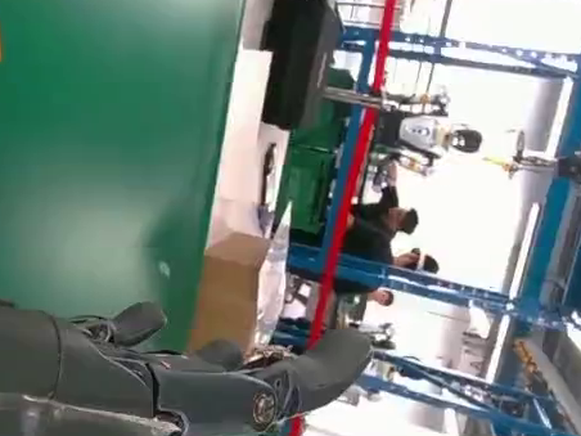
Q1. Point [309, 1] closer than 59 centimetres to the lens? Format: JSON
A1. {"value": false}

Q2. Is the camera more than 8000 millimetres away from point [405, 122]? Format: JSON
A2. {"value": false}

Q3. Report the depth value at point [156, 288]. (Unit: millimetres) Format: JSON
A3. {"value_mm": 834}

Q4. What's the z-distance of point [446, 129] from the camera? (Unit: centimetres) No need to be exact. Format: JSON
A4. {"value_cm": 405}

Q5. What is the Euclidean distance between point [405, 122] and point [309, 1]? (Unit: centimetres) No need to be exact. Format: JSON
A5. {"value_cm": 299}

